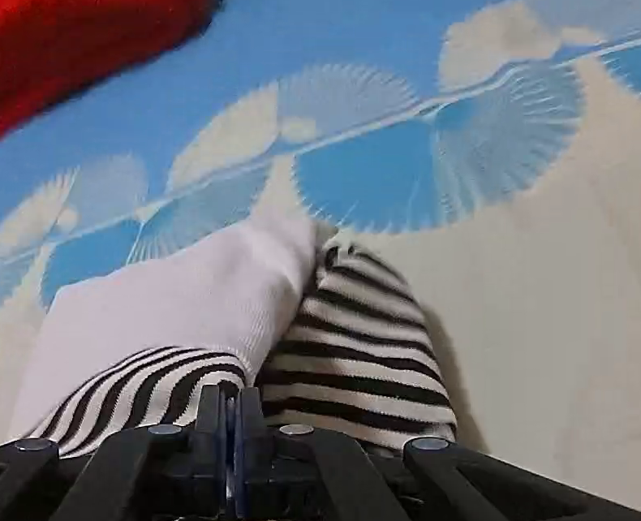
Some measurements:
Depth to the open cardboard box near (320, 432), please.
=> I don't see any open cardboard box in this image.
Find a red blanket. Give the pixel, then the depth in mm.
=> (66, 30), 897 millimetres
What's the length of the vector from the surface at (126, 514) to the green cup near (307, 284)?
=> This photo doesn't show any green cup.
